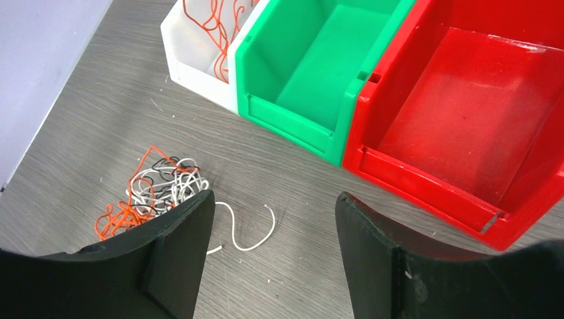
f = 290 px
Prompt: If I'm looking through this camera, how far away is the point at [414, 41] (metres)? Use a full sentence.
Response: The camera is separated from the point at [414, 41] by 0.205 metres.

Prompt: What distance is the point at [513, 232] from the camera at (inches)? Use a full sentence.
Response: The point at [513, 232] lies at roughly 6.7 inches from the camera.

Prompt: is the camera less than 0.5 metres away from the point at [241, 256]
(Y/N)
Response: Y

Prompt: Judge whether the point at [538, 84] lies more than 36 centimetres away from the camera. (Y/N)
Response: N

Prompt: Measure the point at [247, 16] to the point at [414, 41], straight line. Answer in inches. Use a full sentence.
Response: The 3D distance between the point at [247, 16] and the point at [414, 41] comes to 9.5 inches.

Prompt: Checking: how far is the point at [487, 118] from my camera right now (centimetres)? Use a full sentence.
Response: In this image, the depth of the point at [487, 118] is roughly 23.1 centimetres.

